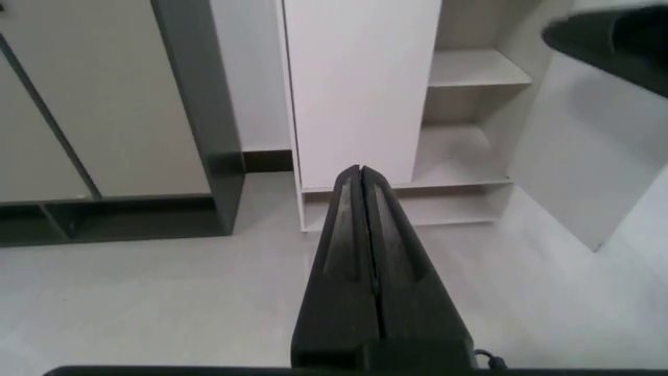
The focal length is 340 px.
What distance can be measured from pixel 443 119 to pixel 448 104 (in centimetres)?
4.1

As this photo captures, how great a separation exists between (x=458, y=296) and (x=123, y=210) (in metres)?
0.812

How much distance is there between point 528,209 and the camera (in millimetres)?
851

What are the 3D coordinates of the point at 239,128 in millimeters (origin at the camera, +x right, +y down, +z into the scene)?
(-244, -176, 921)

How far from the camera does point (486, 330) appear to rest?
636mm

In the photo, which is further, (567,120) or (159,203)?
(159,203)

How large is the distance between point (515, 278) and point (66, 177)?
0.954 metres

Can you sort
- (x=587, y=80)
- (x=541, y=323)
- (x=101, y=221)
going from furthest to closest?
1. (x=101, y=221)
2. (x=541, y=323)
3. (x=587, y=80)

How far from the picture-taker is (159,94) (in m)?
0.577

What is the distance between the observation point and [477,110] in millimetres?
853

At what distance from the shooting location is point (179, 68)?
0.554 meters

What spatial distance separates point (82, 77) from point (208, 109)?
21.1 cm

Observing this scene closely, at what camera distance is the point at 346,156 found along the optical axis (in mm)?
686

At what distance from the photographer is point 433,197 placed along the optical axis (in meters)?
0.868

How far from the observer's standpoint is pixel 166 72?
554 mm

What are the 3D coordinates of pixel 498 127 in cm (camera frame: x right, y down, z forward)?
(38.4, -15.0, 76.2)

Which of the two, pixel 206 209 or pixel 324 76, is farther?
pixel 206 209

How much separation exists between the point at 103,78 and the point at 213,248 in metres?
0.409

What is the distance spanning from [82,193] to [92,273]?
181 millimetres

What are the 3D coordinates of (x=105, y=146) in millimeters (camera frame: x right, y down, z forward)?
(-422, -89, 636)

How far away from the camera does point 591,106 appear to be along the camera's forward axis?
520 mm

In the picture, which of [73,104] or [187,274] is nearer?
[73,104]

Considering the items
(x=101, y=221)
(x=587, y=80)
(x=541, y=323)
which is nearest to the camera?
(x=587, y=80)
